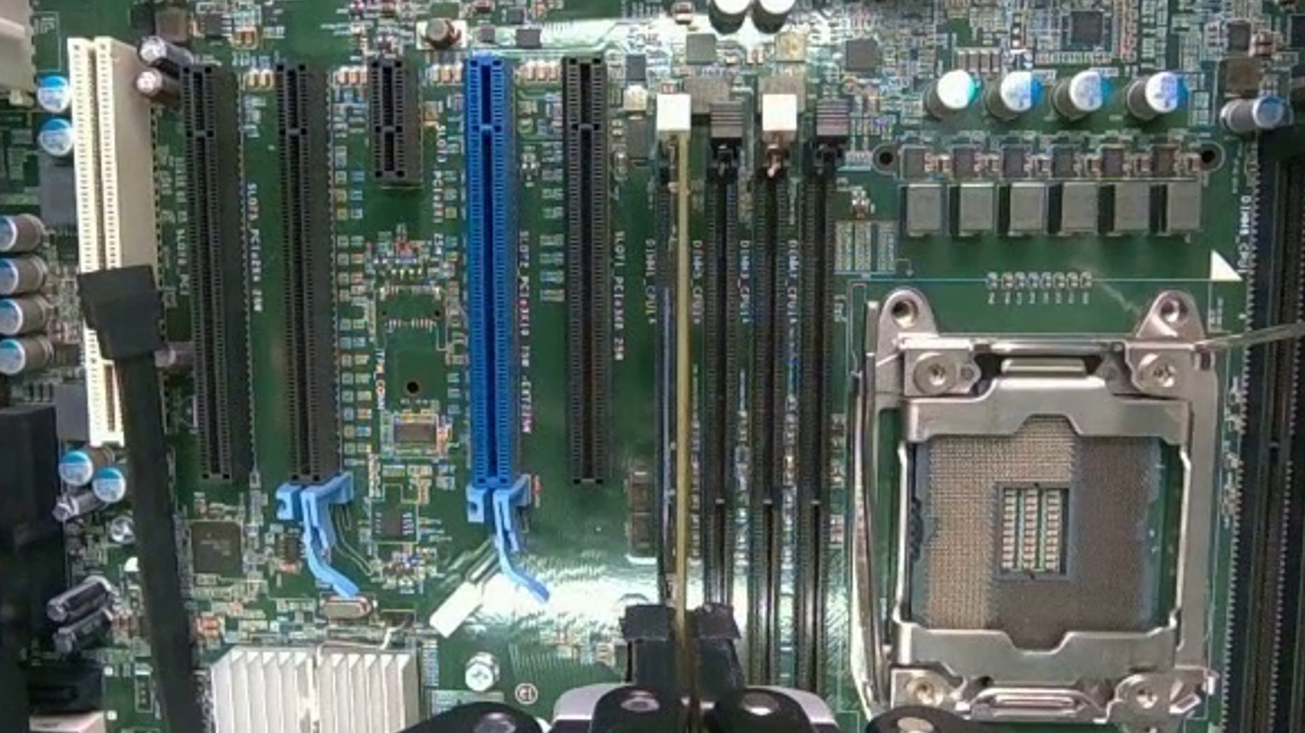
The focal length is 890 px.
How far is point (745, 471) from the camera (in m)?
0.19
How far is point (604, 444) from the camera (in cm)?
19.2
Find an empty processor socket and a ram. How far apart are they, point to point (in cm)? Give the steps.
Empty processor socket: at (1031, 527), depth ~ 18.9 cm
Ram: at (678, 369), depth ~ 18.3 cm
Gap in the image plane ~ 8.3 cm
Depth gap = 18.9 - 18.3 = 0.6 cm
Straight-line distance = sqrt(gap in the image plane**2 + depth gap**2) = sqrt(8.3**2 + 0.6**2) = 8.3 cm
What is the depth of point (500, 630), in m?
0.20
